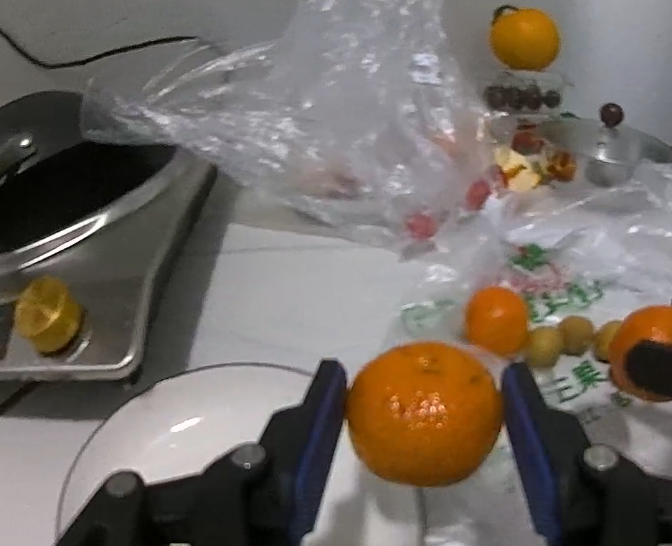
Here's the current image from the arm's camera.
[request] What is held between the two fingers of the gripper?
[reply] The gripper is holding a round orange citrus fruit.
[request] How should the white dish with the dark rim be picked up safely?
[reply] Grip it gently but securely by the rim and keep it level, since it may chip or break if dropped.
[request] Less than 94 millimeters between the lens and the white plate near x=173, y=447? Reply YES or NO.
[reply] NO
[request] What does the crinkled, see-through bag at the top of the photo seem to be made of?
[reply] It seems to be made of thin, clear plastic.
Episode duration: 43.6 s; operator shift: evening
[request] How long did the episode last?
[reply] The episode lasted 43.6 s.
